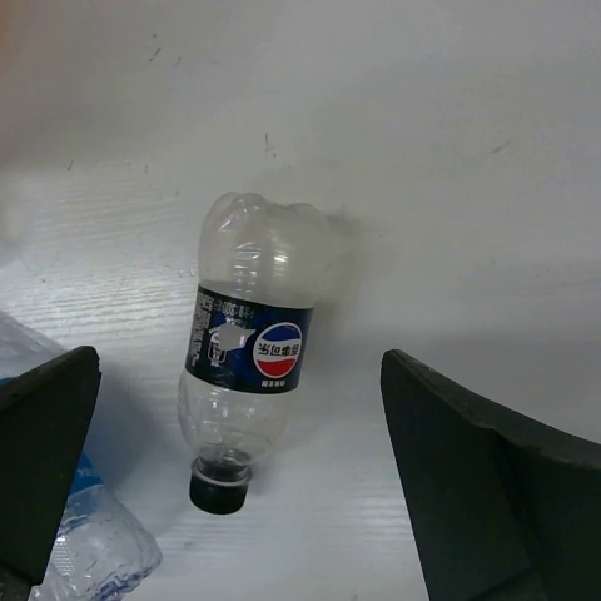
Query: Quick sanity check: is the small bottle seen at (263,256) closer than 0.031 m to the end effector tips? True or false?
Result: false
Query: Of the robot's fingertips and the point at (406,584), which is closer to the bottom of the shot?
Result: the point at (406,584)
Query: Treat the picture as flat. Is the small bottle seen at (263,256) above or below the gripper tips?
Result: above
